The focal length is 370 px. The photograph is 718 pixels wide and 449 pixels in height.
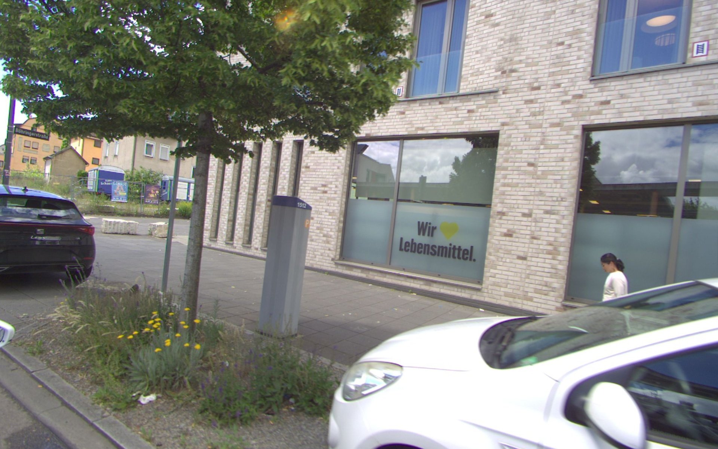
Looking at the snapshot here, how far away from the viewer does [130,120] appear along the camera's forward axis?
280 centimetres

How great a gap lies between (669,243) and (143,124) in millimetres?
7755

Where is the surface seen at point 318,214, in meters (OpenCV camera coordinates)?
(-1.20, -0.53, 10.35)

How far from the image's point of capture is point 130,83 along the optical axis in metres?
3.01

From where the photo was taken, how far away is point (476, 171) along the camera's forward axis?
852 centimetres

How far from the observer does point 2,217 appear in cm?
512

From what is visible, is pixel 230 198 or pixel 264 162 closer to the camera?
pixel 264 162

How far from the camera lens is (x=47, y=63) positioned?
2.98 metres

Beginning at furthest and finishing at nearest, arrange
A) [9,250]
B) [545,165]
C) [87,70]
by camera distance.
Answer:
1. [545,165]
2. [9,250]
3. [87,70]

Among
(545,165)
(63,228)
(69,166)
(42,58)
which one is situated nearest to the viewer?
(42,58)

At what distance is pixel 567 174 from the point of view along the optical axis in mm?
7003

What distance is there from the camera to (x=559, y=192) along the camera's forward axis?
7.08m

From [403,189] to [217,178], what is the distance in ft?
23.0

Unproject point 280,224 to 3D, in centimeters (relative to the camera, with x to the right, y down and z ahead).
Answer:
(-99, -12, 453)

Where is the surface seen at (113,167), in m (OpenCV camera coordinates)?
(-27.40, -7.22, 40.98)

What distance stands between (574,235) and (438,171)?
10.8ft

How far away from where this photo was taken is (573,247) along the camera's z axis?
707 centimetres

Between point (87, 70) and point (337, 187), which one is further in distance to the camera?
point (337, 187)

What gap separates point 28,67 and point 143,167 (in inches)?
1601

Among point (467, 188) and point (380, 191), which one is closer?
point (467, 188)

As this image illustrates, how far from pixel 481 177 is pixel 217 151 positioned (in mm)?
6278

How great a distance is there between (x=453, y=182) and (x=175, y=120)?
698cm

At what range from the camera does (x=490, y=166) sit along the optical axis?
27.4ft
